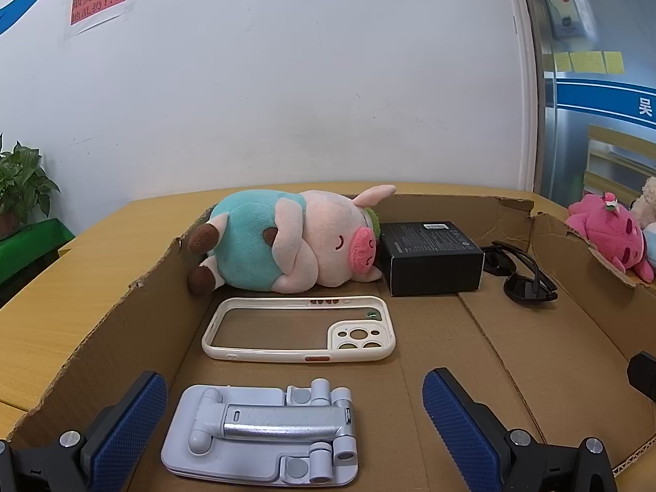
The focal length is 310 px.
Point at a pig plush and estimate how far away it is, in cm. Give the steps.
Pixel: (263, 240)
Edge pixels: (290, 193), (293, 293)
Apparent span = √((293 - 290)² + (293 - 193)²) = 100 px
Actual span ≈ 9.3 cm
Depth = focal length · actual span / apparent span = 310 · 9.3 / 100 = 28.8 cm
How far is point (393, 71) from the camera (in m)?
0.701
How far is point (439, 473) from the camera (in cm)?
13.2
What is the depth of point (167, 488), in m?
0.134
